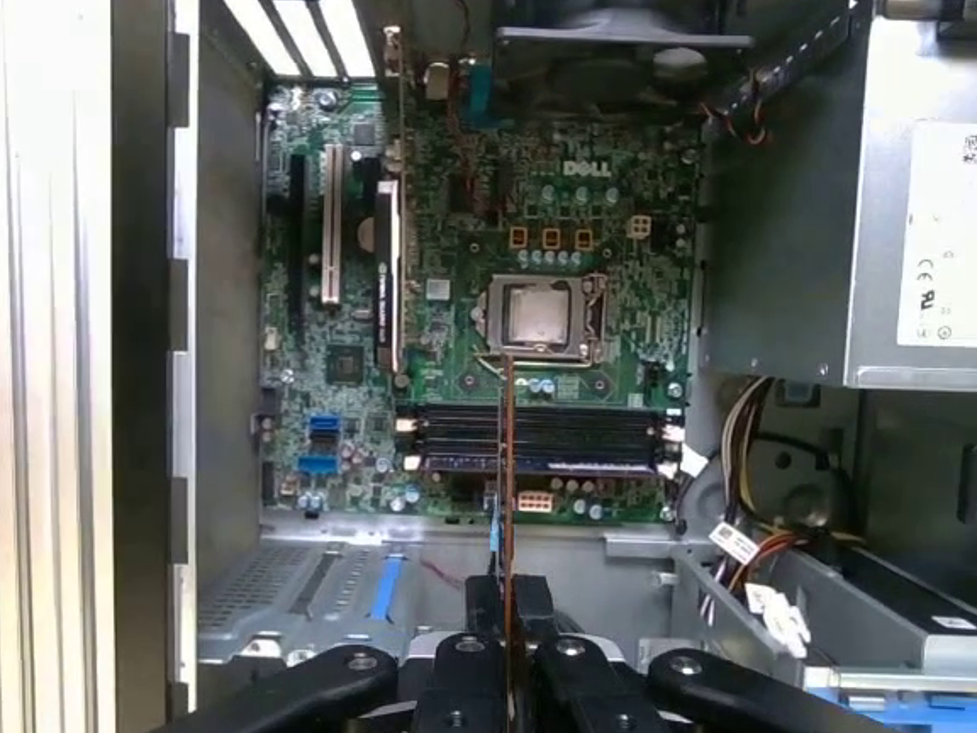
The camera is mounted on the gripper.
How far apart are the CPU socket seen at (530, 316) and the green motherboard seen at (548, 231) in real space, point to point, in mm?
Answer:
Roughly 48mm.
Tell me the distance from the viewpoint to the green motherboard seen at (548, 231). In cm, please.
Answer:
I'd say 37.2cm.
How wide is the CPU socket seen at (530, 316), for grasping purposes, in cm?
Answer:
roughly 4.6cm
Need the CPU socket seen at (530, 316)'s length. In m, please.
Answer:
Around 0.073m, longest side.
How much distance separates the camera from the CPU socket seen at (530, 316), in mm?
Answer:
I'd say 378mm.
